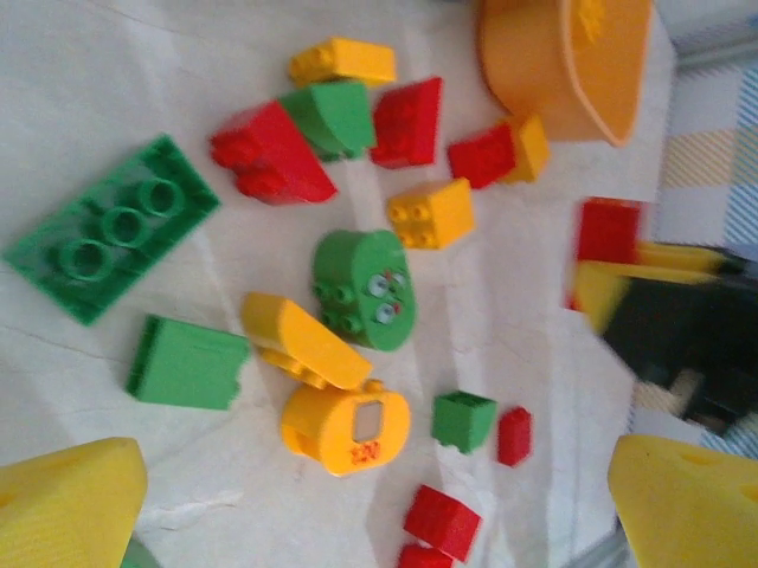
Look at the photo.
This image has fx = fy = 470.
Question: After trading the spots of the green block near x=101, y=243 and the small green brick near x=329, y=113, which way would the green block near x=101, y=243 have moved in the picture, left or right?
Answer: Right.

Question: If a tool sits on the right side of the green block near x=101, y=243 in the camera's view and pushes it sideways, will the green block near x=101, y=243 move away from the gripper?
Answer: Yes.

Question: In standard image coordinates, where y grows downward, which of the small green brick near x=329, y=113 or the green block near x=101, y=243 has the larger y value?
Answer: The green block.

